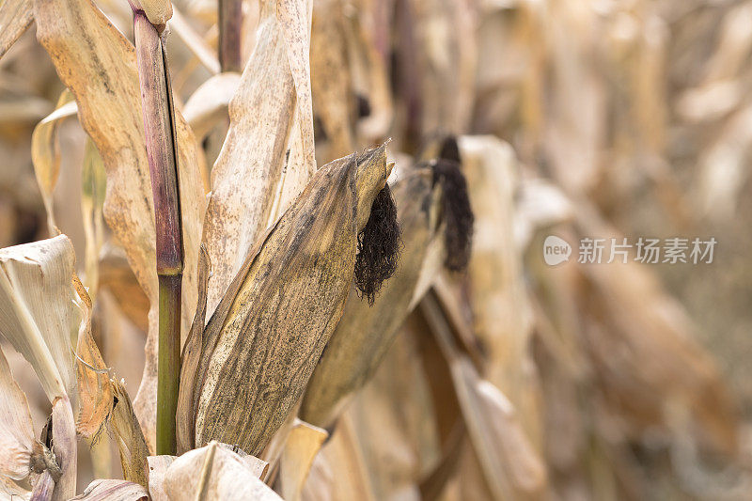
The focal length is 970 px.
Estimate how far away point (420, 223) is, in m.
0.794
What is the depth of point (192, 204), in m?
0.654
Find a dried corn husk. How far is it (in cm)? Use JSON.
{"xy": [279, 311], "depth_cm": 60.3}
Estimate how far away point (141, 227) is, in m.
0.682
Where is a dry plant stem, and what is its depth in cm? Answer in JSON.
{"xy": [164, 217], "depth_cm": 60.7}
